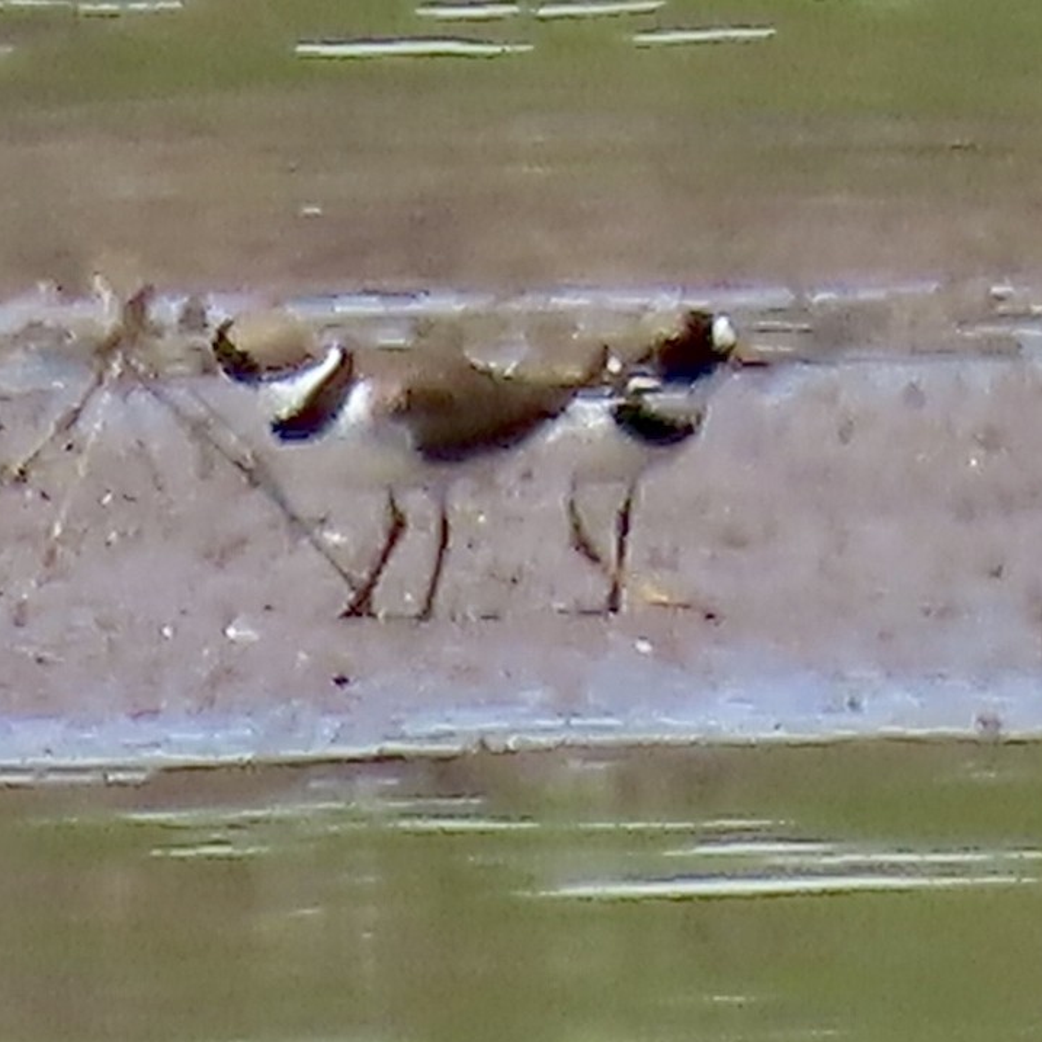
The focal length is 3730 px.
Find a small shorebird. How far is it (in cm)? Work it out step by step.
Position in the image: (398, 416)
Opposite edges: (220, 366), (528, 441)
Apparent size = sqrt((528 - 220)^2 + (441 - 366)^2) = 317 px
Physical size ≈ 13.5 cm
Distance from the camera = focal length * physical size / apparent size = 3730 * 13.5 / 317 = 158.8 cm
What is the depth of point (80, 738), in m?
1.576
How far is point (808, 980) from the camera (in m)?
1.614
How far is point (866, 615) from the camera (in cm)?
159.1
